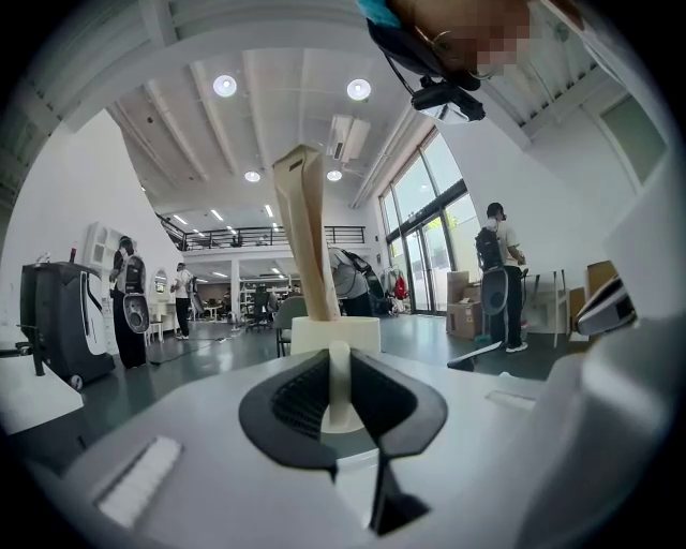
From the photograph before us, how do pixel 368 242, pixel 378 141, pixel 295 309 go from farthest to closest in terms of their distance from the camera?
1. pixel 368 242
2. pixel 378 141
3. pixel 295 309

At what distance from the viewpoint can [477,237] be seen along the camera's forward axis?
4.565ft

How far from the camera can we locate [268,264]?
6574mm

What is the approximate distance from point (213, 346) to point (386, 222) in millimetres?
6198

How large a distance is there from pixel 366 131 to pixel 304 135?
2.147 m

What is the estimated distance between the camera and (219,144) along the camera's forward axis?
13.698 ft

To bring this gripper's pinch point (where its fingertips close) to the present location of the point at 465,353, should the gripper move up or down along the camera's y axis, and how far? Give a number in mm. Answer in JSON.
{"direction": "down", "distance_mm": 859}

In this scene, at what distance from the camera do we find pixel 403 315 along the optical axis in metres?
4.496

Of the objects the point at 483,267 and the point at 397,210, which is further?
the point at 397,210

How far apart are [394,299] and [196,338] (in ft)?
16.953

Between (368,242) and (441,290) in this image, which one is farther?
(368,242)

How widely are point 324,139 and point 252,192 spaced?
12.454 feet

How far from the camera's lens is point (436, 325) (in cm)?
284.9

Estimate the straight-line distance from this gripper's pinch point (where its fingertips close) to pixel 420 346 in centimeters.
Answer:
230.1

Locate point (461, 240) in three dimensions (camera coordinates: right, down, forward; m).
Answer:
(2.622, -0.647, 2.919)

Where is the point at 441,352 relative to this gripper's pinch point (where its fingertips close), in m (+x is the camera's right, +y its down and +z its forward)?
(1.201, 0.898, 1.482)

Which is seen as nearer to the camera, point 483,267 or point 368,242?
point 483,267

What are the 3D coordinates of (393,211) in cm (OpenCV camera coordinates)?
(197.1, -209.1, 533.0)

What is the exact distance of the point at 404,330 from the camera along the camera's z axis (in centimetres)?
286.0

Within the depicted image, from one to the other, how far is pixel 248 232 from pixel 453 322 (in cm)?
733.8

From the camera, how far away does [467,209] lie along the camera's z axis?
8.782 feet

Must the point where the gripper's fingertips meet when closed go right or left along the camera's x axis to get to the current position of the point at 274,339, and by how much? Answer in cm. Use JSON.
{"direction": "left", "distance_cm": 125.9}

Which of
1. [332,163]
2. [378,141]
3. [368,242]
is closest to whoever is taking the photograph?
[378,141]

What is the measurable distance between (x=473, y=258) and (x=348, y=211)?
547.8 centimetres

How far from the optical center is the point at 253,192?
6.277 meters

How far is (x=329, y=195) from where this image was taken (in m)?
6.850

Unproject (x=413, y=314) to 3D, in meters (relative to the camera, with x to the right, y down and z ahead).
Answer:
(2.226, 1.289, 4.440)
